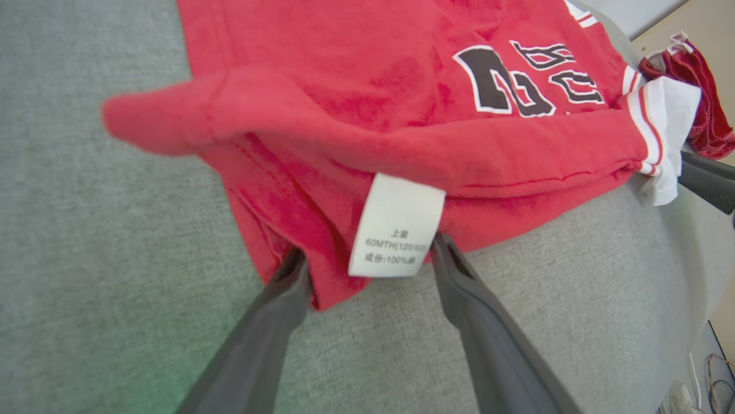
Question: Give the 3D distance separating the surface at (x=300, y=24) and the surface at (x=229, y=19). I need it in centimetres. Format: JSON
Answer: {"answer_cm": 3.0}

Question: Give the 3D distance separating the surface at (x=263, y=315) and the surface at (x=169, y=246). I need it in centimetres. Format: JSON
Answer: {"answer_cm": 3.9}

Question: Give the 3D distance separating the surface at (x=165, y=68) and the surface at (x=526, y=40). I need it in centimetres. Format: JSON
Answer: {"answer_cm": 23.6}

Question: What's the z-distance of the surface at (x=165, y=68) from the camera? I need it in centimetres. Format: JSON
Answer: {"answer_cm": 10.1}

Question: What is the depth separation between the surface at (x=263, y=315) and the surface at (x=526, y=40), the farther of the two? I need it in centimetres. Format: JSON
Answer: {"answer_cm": 14.4}

